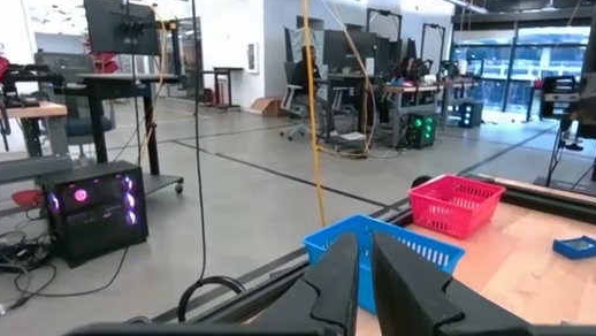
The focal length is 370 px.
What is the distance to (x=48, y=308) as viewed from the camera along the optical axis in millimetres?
1700

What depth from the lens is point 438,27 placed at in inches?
202.13

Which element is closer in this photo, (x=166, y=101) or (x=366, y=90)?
(x=366, y=90)

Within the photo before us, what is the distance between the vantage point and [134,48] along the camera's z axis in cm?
254.9

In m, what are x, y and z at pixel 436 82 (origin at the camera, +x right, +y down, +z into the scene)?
(1.746, -1.076, 4.592)

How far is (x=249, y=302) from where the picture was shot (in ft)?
1.265

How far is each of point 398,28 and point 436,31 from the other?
604 mm

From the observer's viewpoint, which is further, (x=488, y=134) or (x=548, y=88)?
(x=488, y=134)

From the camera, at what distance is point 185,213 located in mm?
2707

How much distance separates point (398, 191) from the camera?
290.7cm

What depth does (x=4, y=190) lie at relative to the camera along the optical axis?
230.6 cm

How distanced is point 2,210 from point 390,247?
2.619 m

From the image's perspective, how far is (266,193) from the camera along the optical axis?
300.7 cm

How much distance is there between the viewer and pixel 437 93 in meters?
4.588

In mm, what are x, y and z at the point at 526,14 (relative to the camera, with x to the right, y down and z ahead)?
(2963, -1995, 4645)

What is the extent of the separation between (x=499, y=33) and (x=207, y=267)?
483.7 centimetres

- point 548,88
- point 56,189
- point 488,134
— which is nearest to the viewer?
point 548,88

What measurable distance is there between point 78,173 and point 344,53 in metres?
2.915

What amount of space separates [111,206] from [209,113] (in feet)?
13.756

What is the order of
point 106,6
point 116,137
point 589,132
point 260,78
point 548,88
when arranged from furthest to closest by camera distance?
point 260,78 → point 116,137 → point 106,6 → point 589,132 → point 548,88

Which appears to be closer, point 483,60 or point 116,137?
point 116,137

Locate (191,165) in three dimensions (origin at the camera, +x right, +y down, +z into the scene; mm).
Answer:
(-1035, -25, 3748)

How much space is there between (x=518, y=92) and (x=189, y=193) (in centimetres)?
439.3
